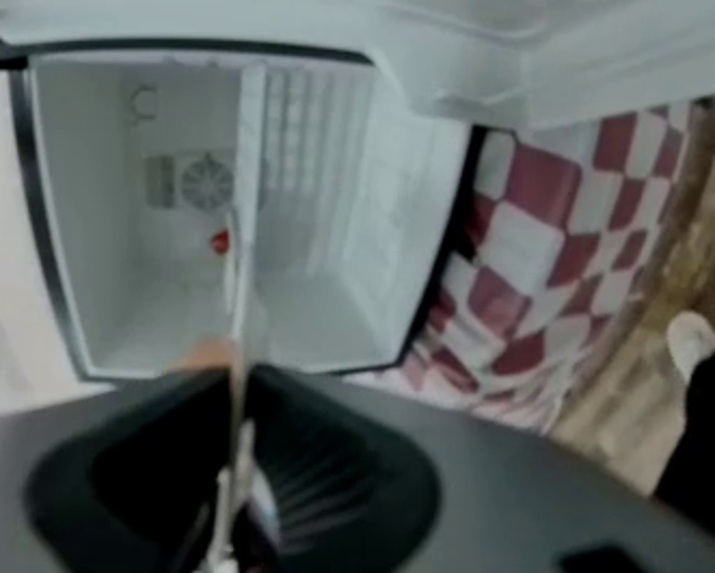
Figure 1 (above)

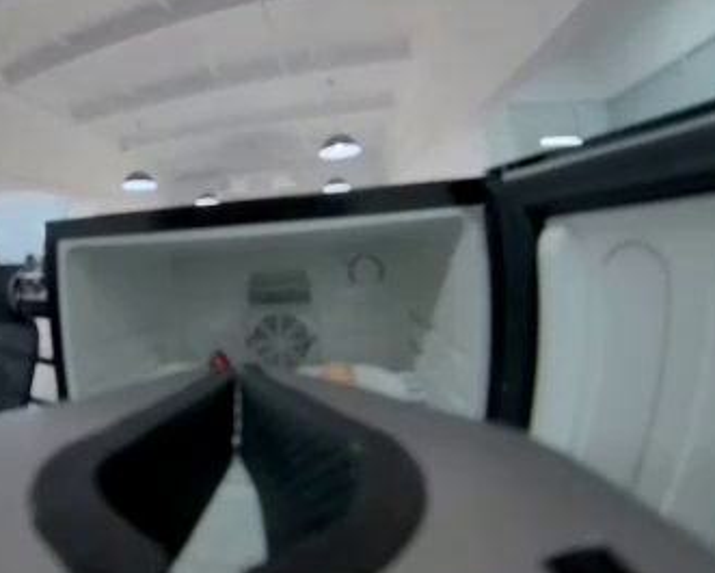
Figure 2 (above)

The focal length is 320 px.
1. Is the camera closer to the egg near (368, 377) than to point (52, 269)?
No
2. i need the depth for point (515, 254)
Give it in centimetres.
20.4 centimeters
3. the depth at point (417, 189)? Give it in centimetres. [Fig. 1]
40.1 centimeters
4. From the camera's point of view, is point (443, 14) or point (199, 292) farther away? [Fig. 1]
Point (199, 292)
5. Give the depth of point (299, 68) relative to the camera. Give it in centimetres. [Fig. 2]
332.2 centimeters
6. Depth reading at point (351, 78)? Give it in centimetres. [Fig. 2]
367.3 centimeters
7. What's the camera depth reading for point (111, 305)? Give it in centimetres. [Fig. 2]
29.4 centimeters
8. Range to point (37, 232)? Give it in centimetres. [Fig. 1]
19.6 centimeters
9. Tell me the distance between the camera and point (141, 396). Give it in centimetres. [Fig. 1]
7.2 centimeters
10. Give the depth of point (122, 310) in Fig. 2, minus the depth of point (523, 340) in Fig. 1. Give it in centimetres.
-10.2 centimeters
